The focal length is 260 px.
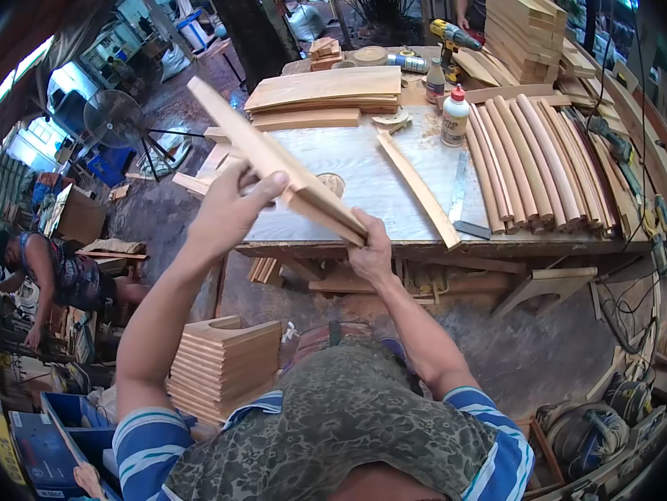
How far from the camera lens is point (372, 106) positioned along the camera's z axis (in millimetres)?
712

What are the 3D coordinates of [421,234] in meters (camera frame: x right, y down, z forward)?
(0.212, -0.037, 0.592)

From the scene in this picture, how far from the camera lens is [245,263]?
67.03 inches

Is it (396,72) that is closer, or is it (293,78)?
(396,72)

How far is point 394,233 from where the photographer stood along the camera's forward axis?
0.61 meters

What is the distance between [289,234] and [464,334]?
1.13 metres

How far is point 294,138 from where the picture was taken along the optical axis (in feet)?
2.61

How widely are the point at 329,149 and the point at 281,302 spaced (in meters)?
1.10

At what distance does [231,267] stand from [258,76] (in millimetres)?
2046

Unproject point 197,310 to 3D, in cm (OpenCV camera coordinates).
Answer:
(-108.5, 48.9, 182.0)

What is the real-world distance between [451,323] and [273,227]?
1.10 meters

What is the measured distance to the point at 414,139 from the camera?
2.265 ft

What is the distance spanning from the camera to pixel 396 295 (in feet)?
1.48

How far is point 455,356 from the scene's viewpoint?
0.38m

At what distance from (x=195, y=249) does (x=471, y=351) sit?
143.3 cm

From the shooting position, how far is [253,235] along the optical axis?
2.304ft

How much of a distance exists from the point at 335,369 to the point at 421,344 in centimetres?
15.2

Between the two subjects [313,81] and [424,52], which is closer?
[313,81]

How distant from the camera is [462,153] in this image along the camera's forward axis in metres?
0.64

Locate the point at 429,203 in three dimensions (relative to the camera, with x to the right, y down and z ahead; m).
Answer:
(0.223, -0.108, 0.561)
